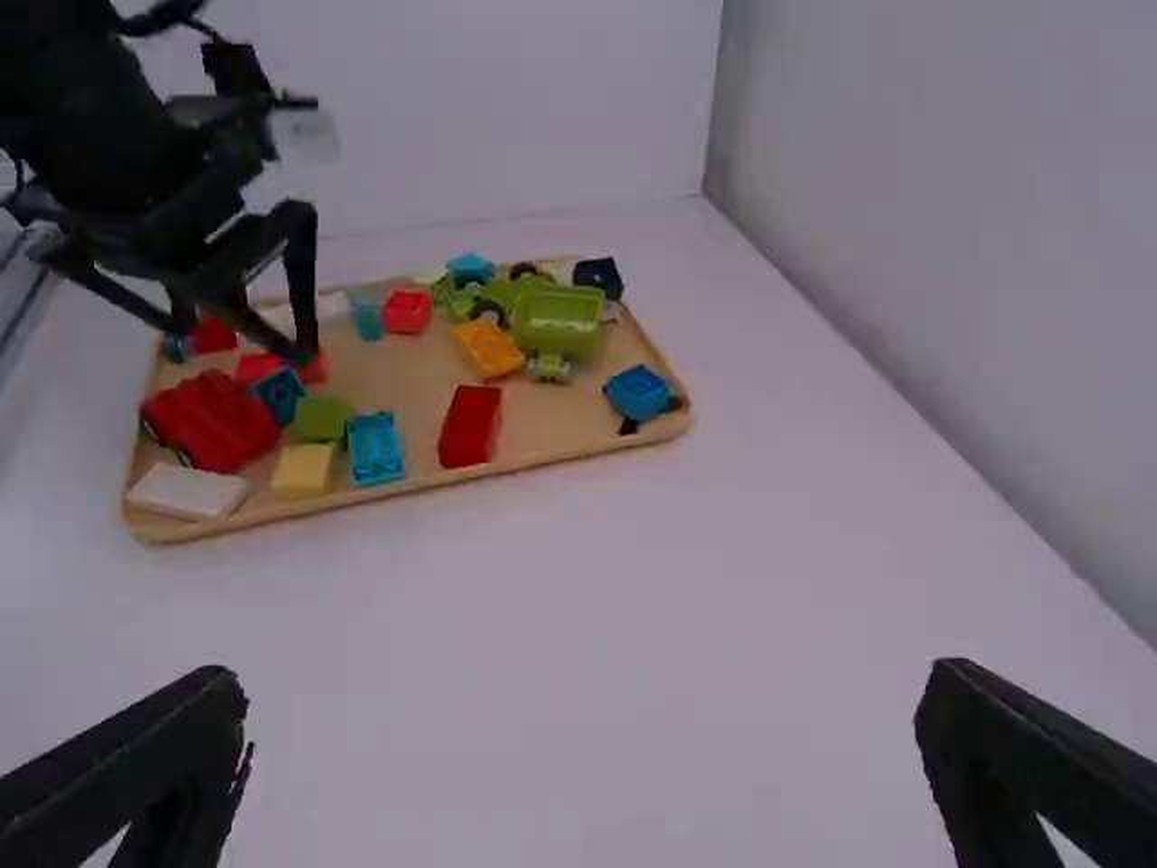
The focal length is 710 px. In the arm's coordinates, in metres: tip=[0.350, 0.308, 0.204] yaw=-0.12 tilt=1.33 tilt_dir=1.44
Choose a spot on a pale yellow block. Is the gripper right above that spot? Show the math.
Pale yellow block: at (302, 469)
Going straight down, the gripper lands: below the image
Offset right in the image ≈ -0.172 m
Offset up in the image ≈ 0.279 m
Image right, in the arm's axes = (cos(yaw), sin(yaw)) = (cos(-0.12), sin(-0.12)) = (0.993, -0.120)
Image up, in the arm's axes = (-sin(yaw), cos(yaw)) = (0.120, 0.993)
Move = offset right * image right + offset up * image up = -0.172 * (0.993, -0.120) + 0.279 * (0.120, 0.993) = (-0.137, 0.298) m
New position = tip + move = (0.350, 0.308) + (-0.137, 0.298) = (0.213, 0.606) m
Length of the move = sqrt((-0.137)^2 + 0.298^2) = 0.328 m
Lined up (within 0.02 m)? 0.328 >= 0.02, so no
